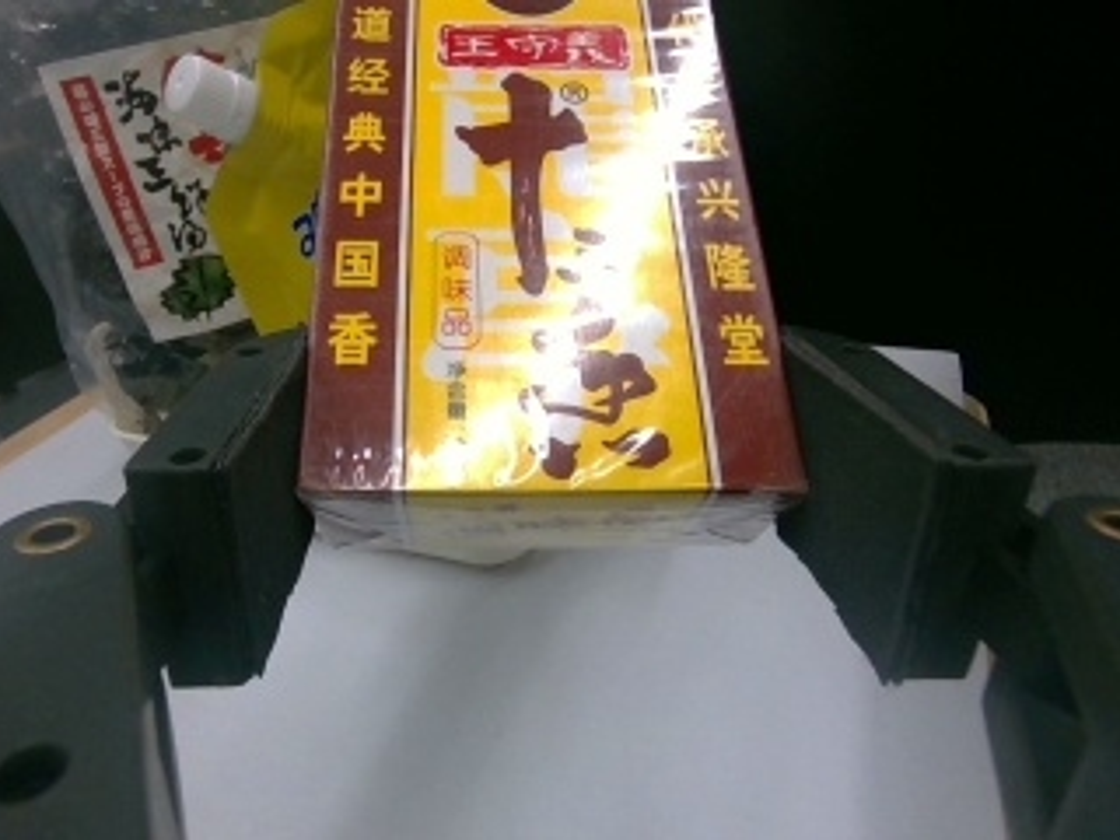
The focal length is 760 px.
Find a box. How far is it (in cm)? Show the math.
Position in the image: (551, 400)
Opposite edges: (320, 280), (764, 280)
Size in the image = 764 - 320 = 444 px
Physical size ≈ 5.2 cm
Distance = focal length · physical size / size in the image = 760 · 5.2 / 444 = 8.9 cm
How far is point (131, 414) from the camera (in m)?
0.37
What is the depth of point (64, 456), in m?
0.46
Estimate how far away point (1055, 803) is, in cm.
6.3
